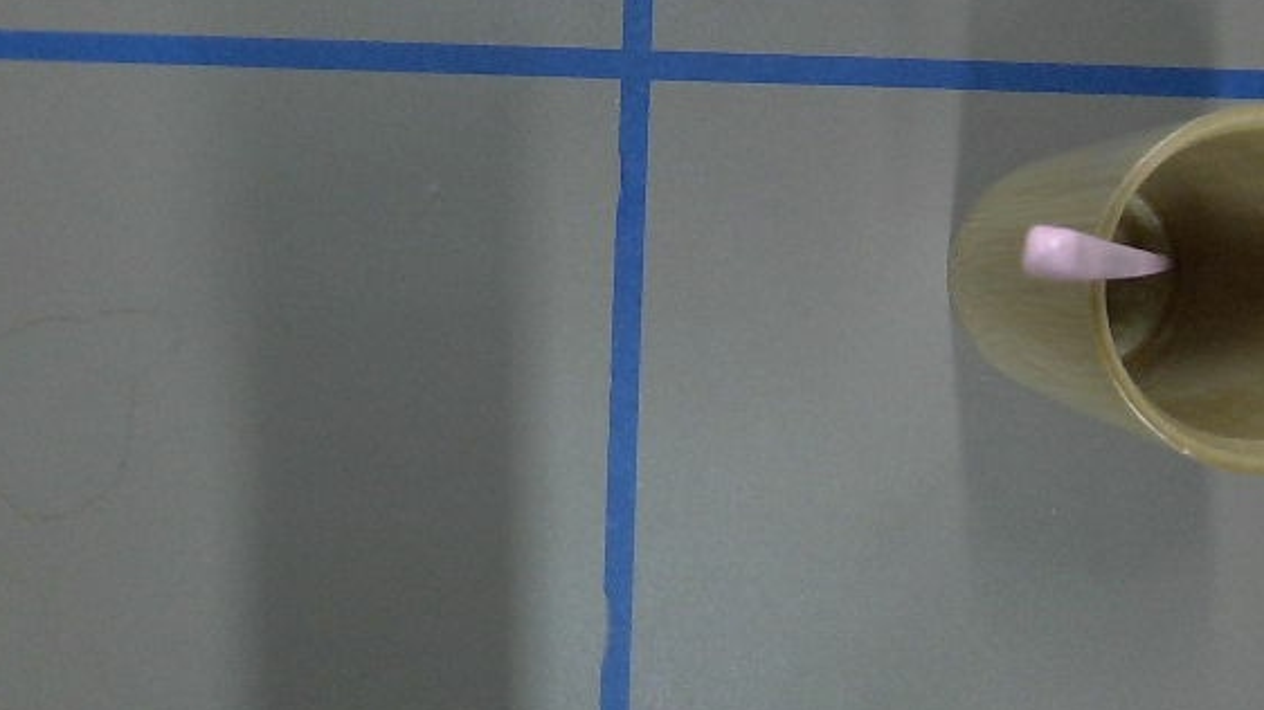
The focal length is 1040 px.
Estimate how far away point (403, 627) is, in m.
0.355
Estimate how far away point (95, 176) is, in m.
0.350
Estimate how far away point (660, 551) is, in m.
0.355
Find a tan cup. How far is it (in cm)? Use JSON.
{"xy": [1260, 358], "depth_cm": 28.4}
